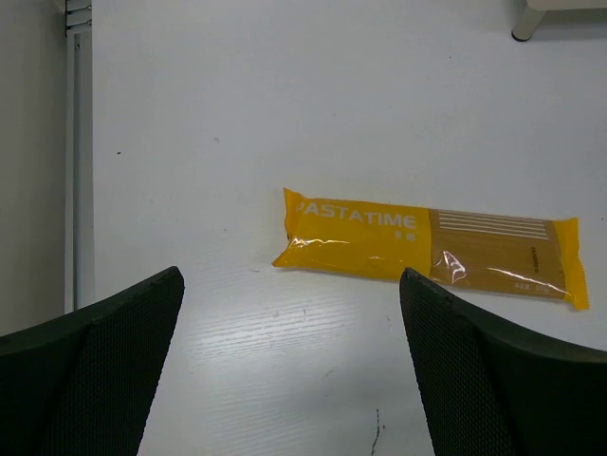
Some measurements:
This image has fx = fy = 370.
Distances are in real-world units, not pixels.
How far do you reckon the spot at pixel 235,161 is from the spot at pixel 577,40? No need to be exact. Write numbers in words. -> Forty-six centimetres
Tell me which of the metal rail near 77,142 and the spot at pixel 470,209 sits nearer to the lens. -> The spot at pixel 470,209
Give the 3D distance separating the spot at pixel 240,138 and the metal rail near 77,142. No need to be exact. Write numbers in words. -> Twenty-two centimetres
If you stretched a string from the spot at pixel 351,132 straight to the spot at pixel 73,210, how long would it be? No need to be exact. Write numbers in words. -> Thirty-five centimetres
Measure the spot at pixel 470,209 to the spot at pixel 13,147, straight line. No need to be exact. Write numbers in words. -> Fifty-two centimetres
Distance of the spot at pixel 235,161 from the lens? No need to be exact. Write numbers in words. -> Forty-four centimetres
